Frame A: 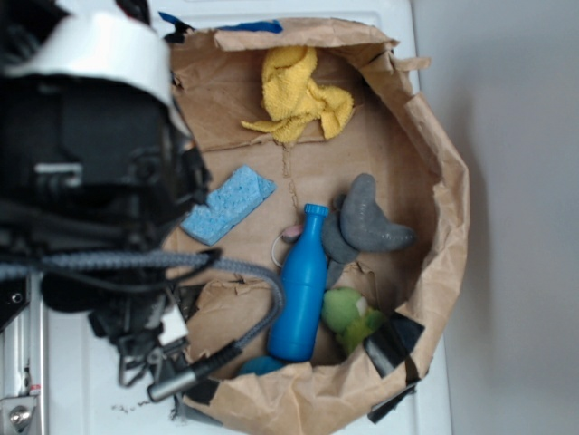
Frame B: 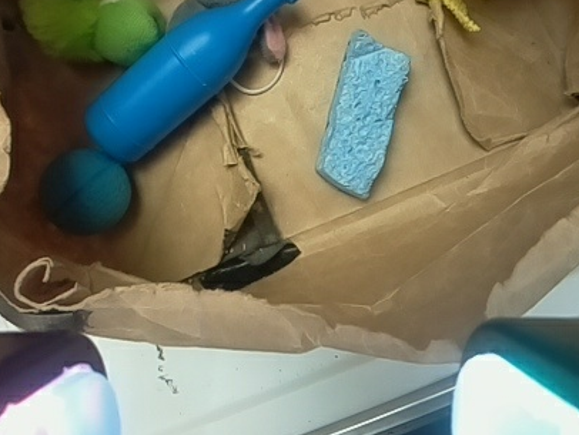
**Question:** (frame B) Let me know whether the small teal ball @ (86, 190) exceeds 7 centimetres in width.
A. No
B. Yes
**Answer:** A. No

